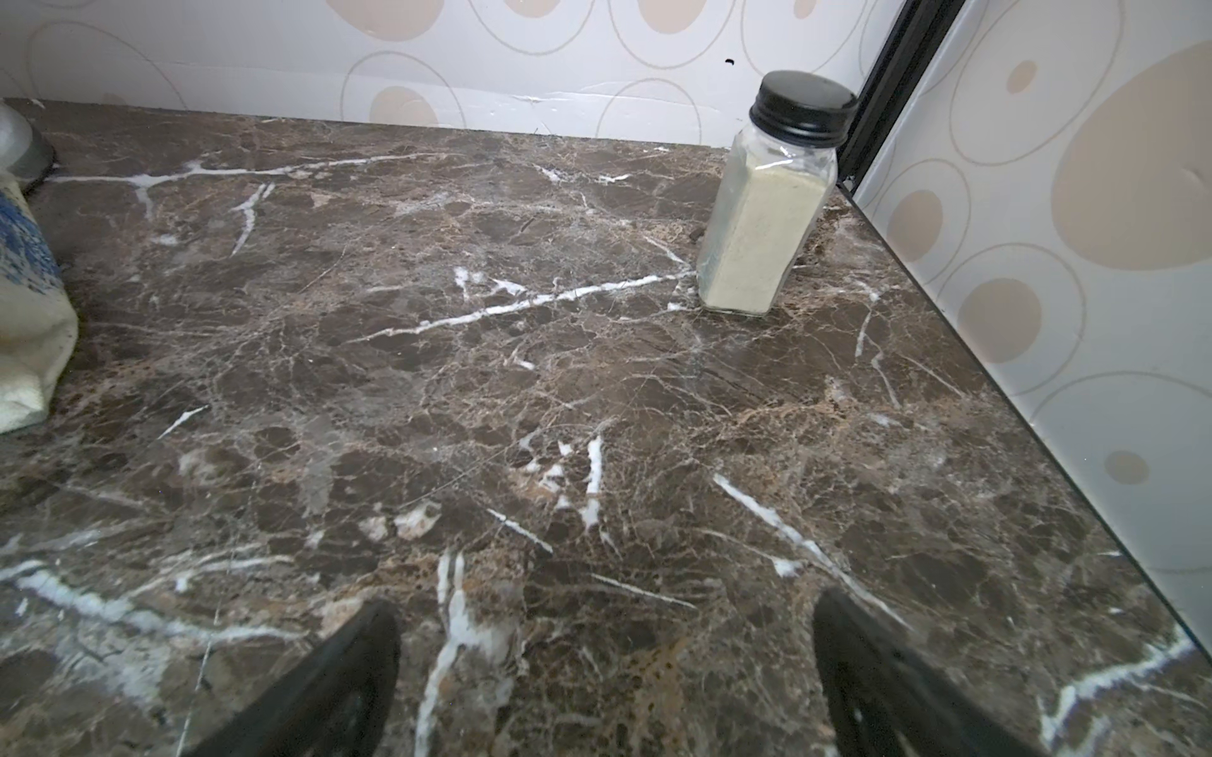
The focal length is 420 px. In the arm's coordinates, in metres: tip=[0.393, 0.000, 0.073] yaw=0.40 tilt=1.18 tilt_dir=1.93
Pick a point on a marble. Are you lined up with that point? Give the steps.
Marble: at (406, 385)
Going straight down, the gripper lands at: (585, 666)
Offset right in the image ~ -0.088 m
Offset up in the image ~ 0.101 m
Image right, in the arm's axes = (cos(yaw), sin(yaw)) = (cos(0.40), sin(0.40)) = (0.921, 0.389)
Image up, in the arm's axes = (-sin(yaw), cos(yaw)) = (-0.389, 0.921)
Move = offset right * image right + offset up * image up = -0.088 * (0.921, 0.389) + 0.101 * (-0.389, 0.921) = (-0.120, 0.059) m
Target = tip + move = (0.393, 0.000) + (-0.120, 0.059) = (0.273, 0.059) m
Distance to move = sqrt((-0.120)**2 + 0.059**2) = 0.134 m
Lined up (within 0.02 m)? 0.134 >= 0.02, so no
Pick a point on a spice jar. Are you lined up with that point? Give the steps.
Spice jar: at (780, 171)
Going straight down, the gripper lands at: (585, 666)
Offset right in the image ~ 0.073 m
Offset up in the image ~ 0.162 m
Image right, in the arm's axes = (cos(yaw), sin(yaw)) = (cos(0.40), sin(0.40)) = (0.921, 0.389)
Image up, in the arm's axes = (-sin(yaw), cos(yaw)) = (-0.389, 0.921)
Move = offset right * image right + offset up * image up = 0.073 * (0.921, 0.389) + 0.162 * (-0.389, 0.921) = (0.004, 0.178) m
Target = tip + move = (0.393, 0.000) + (0.004, 0.178) = (0.397, 0.178) m
Distance to move = sqrt(0.004**2 + 0.178**2) = 0.178 m
Lined up (within 0.02 m)? 0.178 >= 0.02, so no
